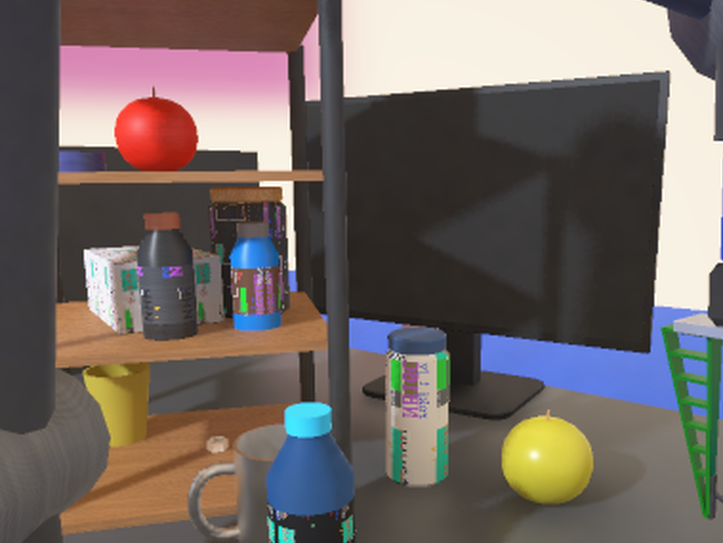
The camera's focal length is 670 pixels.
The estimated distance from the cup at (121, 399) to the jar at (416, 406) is 329 mm.
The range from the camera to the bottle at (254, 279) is 631 mm.
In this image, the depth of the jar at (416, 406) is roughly 623 mm.
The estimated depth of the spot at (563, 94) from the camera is 803 mm.
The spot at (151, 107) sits 672 mm from the camera.
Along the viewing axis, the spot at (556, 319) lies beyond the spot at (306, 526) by 420 mm.
